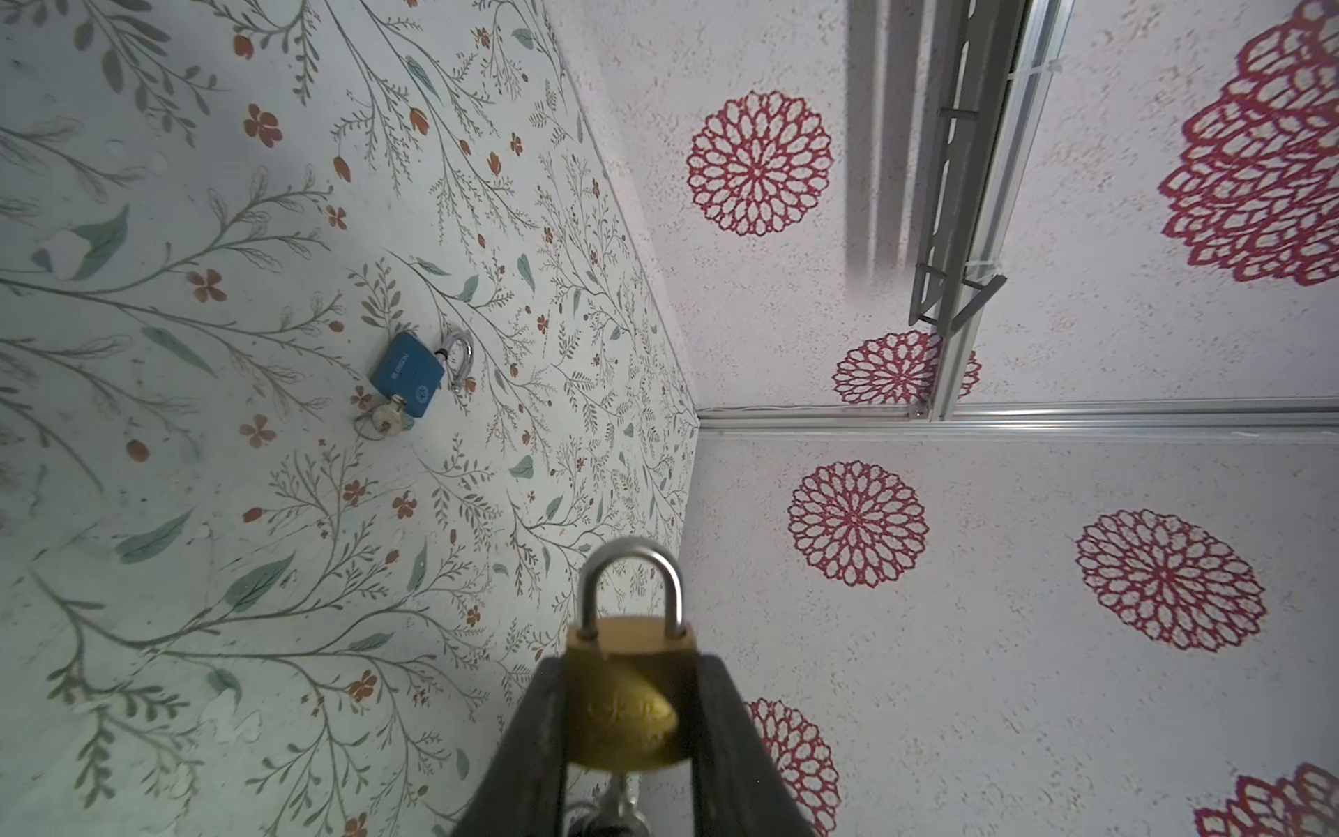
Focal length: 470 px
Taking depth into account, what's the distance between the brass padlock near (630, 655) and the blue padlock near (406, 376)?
About 24.9 centimetres apart.
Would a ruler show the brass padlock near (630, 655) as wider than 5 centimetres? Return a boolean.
False
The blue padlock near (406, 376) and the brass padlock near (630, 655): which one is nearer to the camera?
The brass padlock, it seems.
